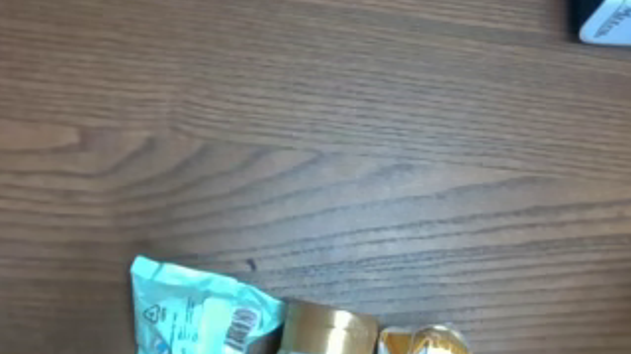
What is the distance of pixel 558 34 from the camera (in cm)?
40.5

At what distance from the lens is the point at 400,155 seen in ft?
1.237

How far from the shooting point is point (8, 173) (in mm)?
347

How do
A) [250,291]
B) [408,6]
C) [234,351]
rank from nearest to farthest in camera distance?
[234,351]
[250,291]
[408,6]

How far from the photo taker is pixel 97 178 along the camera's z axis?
353mm

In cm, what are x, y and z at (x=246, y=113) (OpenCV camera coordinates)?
(-3.8, -3.5, 37.0)

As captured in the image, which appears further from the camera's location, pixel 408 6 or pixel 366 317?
pixel 408 6

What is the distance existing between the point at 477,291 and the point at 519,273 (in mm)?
29

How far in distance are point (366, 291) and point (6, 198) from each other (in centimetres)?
19.7

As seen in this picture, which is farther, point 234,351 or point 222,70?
point 222,70

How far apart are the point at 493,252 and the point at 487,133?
0.236 ft

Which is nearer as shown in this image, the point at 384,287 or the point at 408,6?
the point at 384,287

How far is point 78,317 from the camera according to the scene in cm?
33.8

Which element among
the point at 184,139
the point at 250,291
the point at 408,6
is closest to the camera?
the point at 250,291

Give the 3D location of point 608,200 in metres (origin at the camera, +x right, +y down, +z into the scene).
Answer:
(0.183, 0.015, 0.389)

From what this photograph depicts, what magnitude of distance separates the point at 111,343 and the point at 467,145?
0.752ft

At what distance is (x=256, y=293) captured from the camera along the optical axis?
33.8cm

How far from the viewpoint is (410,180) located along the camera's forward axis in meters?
0.375

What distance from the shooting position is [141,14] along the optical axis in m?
0.372

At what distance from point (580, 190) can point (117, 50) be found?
284 mm

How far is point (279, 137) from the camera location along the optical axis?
1.213 feet

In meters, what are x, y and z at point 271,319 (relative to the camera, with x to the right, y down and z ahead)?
(-0.022, 0.074, 0.330)

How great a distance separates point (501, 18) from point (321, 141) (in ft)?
0.459
